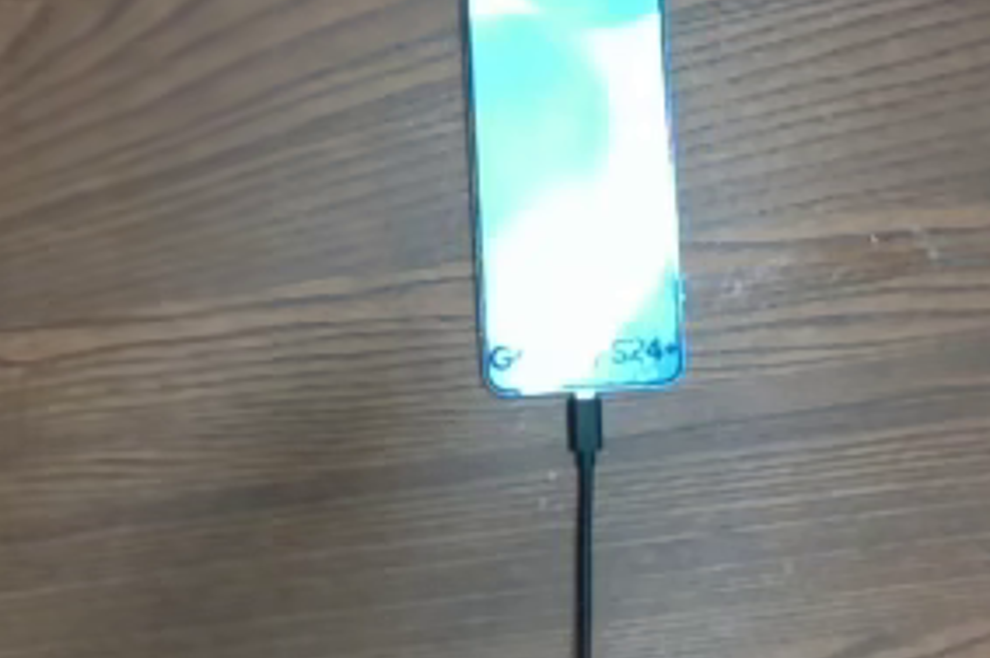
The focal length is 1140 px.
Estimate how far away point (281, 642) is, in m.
0.43
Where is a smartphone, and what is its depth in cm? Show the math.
Position in the image: (571, 124)
Edge pixels: (475, 187), (674, 175)
Apparent size = √((674 - 475)² + (187 - 175)²) = 199 px
Actual size ≈ 7.5 cm
Distance from the camera = focal length × actual size / apparent size = 1140 × 7.5 / 199 = 43.0 cm
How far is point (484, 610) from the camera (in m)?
0.43
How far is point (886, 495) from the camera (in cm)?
43.9
